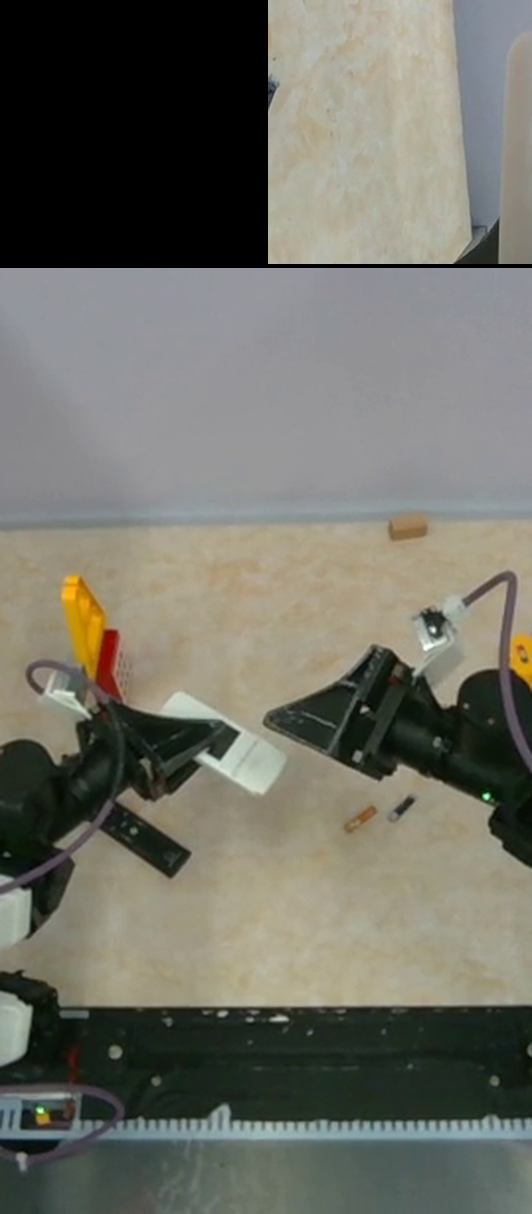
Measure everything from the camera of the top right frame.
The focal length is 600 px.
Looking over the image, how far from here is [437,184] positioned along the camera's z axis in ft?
2.333

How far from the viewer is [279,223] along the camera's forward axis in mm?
417

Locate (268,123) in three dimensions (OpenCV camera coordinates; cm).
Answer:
(-7.8, -0.6, 41.1)

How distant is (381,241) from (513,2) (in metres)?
0.420

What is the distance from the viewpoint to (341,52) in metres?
0.507

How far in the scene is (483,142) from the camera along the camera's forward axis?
0.868 metres

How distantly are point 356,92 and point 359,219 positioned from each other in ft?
0.345

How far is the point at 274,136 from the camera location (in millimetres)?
417

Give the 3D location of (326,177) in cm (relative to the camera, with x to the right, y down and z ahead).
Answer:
(-5.1, 3.4, 47.6)

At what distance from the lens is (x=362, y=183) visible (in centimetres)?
53.1

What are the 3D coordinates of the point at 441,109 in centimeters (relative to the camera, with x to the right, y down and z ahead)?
(5.2, -2.8, 73.8)

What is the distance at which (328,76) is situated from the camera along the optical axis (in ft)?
1.594

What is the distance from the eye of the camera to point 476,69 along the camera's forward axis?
85.6 centimetres

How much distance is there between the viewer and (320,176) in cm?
46.8
